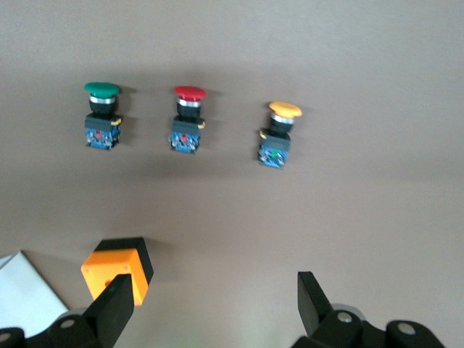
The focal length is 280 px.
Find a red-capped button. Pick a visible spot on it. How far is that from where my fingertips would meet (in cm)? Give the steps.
Where the fingertips would meet: at (215, 277), depth ≈ 16.4 cm
Red-capped button: at (191, 93), depth ≈ 32.4 cm
Forward = object depth - fingertip depth = 32.4 - 16.4 = 16.0 cm
Right of the fingertips ≈ -3.9 cm
Down from the fingertips ≈ -15.4 cm
Total distance = √(forward² + right² + down²) = √(16.0² + (-3.9)² + (-15.4)²) = 22.5 cm
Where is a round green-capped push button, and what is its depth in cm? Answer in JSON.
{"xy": [100, 90], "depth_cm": 32.6}
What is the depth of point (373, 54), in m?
0.327
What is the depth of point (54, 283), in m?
0.491
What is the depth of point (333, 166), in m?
0.387
